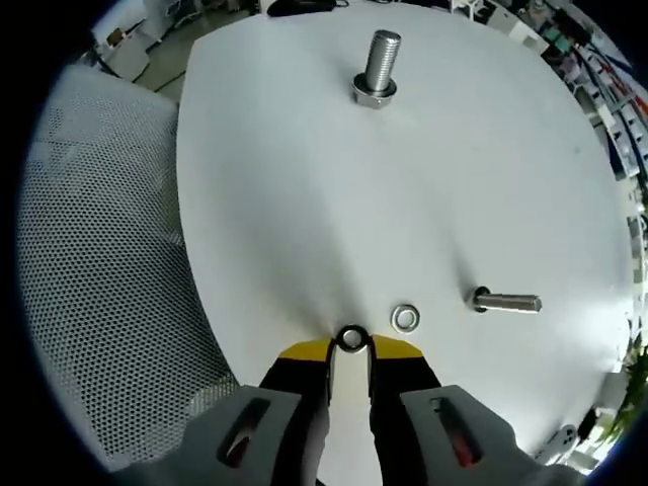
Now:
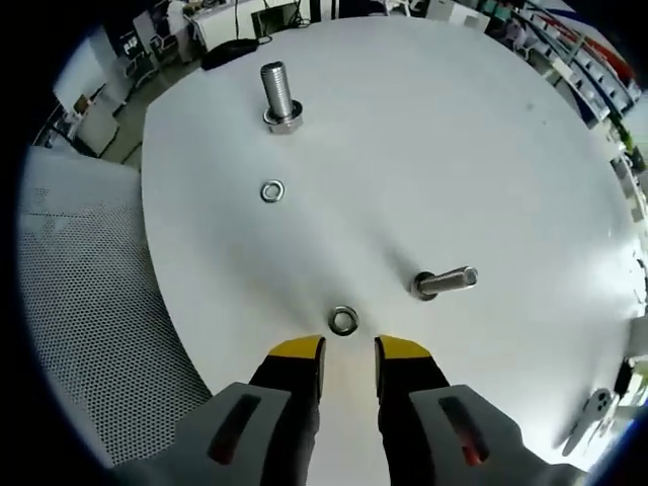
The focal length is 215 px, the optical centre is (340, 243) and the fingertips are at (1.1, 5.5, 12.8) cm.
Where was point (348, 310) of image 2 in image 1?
[413, 308]
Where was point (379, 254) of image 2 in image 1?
[446, 259]
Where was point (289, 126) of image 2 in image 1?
[379, 101]
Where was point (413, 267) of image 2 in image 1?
[471, 280]
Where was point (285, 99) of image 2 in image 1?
[385, 73]
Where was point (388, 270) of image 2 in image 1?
[450, 277]
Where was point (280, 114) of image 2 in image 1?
[373, 87]
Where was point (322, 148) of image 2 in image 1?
[407, 136]
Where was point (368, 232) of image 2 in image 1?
[440, 235]
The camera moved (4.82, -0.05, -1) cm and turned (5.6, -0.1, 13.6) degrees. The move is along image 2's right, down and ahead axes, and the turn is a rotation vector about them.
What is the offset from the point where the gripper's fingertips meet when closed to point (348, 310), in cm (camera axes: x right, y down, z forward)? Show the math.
Same point in image 1: (413, 308)
Lens distortion: too large to triangulate
Depth by eye ≈ 13.0 cm
Right of the camera = (x - centre x) * depth / focal length = (348 - 340) * 13.0 / 215 = 0.5 cm
Down from the camera = (y - centre y) * depth / focal length = (310 - 243) * 13.0 / 215 = 4.1 cm
Offset = (right, down, depth) - fingertips = (0.5, 4.1, 13.0) - (1.1, 5.5, 12.8) = (-0.6, -1.4, 0.2) cm
Is that point where the fingertips would close? maybe
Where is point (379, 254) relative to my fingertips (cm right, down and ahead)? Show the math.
Same point in image 1: (446, 259)
Lens distortion: too large to triangulate
Depth by eye ≈ 14.0 cm
Right of the camera = (x - centre x) * depth / focal length = (379 - 340) * 14.0 / 215 = 2.5 cm
Down from the camera = (y - centre y) * depth / focal length = (254 - 243) * 14.0 / 215 = 0.7 cm
Offset = (right, down, depth) - fingertips = (2.5, 0.7, 14.0) - (1.1, 5.5, 12.8) = (1.4, -4.8, 1.2) cm
Is that point where the fingertips would close? no
